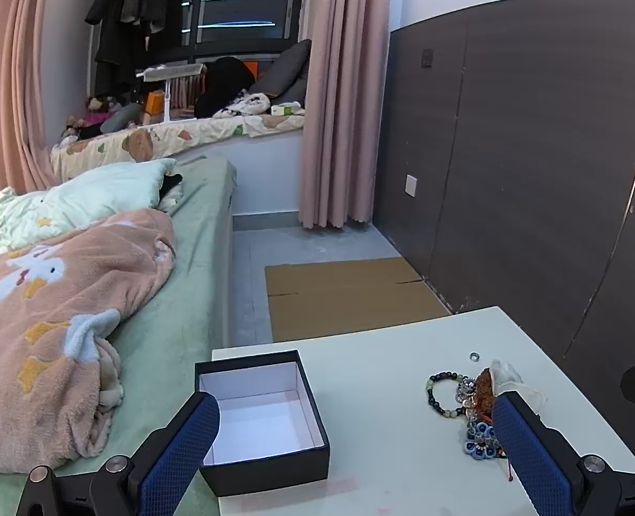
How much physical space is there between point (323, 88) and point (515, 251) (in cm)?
114.9

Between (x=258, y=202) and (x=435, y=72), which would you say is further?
(x=258, y=202)

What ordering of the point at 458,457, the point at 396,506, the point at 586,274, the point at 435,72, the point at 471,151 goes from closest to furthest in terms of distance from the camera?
the point at 396,506
the point at 458,457
the point at 586,274
the point at 471,151
the point at 435,72

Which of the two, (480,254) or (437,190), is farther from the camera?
(437,190)

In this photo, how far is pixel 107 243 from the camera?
490mm

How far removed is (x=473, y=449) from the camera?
0.250m

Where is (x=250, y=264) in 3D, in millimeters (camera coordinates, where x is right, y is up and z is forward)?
(-315, -28, 1506)

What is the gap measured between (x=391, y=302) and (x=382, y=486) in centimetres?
104.3

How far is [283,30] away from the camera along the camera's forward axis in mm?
2160

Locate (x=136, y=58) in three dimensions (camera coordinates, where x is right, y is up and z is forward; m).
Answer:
(-1.295, 1.430, 1.718)

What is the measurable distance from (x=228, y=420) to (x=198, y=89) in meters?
2.378

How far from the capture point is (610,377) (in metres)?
0.482

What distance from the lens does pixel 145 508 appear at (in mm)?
53

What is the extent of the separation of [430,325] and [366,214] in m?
1.446

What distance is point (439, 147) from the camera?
47.14 inches

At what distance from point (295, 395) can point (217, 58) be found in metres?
2.614

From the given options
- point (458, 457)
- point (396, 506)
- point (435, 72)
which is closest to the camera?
point (396, 506)

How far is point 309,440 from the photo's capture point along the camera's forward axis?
27.2cm

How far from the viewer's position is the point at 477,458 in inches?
9.63

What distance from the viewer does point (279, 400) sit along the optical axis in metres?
0.313

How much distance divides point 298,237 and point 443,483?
159.2cm

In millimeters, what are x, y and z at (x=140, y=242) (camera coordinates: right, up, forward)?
(-333, 38, 552)

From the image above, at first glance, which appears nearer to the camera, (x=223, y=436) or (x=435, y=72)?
(x=223, y=436)
